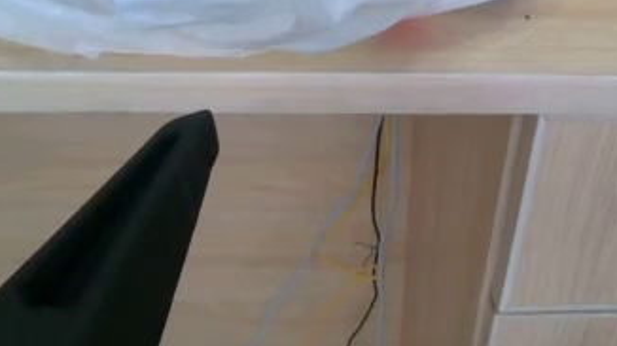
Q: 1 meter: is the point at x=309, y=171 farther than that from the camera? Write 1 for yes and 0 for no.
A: 0
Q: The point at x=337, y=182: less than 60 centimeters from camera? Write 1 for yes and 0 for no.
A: 0
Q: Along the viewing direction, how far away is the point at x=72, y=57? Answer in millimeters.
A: Roughly 254 millimeters from the viewpoint.
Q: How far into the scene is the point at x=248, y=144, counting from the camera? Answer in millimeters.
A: Somewhere near 808 millimeters.
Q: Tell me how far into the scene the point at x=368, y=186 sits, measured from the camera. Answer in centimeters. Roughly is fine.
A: The point at x=368, y=186 sits about 83 centimeters away.
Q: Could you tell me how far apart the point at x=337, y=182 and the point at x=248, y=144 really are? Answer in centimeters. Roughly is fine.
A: That's roughly 13 centimeters.
